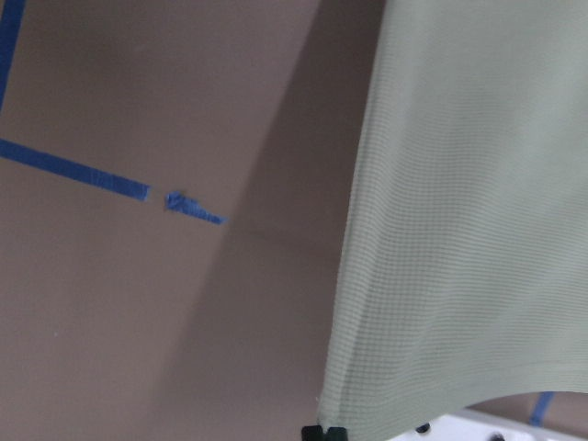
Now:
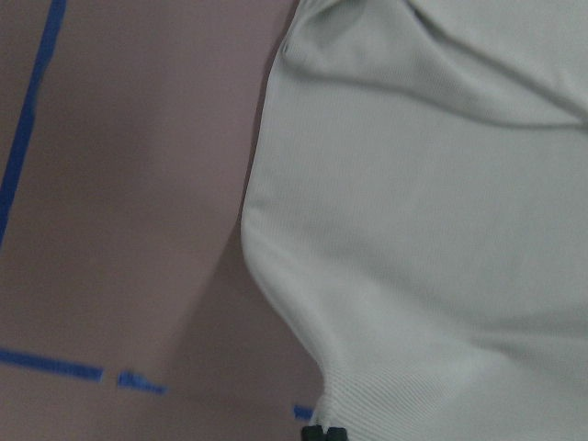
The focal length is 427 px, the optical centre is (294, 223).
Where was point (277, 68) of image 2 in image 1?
out of view
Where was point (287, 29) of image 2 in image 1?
out of view
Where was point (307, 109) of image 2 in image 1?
out of view
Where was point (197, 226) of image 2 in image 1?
out of view
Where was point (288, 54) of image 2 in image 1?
out of view
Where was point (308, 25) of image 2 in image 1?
out of view
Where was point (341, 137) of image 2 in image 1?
out of view
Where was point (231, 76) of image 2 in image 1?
out of view
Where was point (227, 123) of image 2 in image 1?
out of view
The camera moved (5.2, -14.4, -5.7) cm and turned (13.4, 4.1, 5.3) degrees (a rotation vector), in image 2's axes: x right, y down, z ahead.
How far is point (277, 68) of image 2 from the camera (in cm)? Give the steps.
Match in image 1: out of view, so can't triangulate
Estimated depth ≈ 33.1 cm
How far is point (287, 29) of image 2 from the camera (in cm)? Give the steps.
Match in image 1: out of view, so can't triangulate
Estimated depth ≈ 33.5 cm
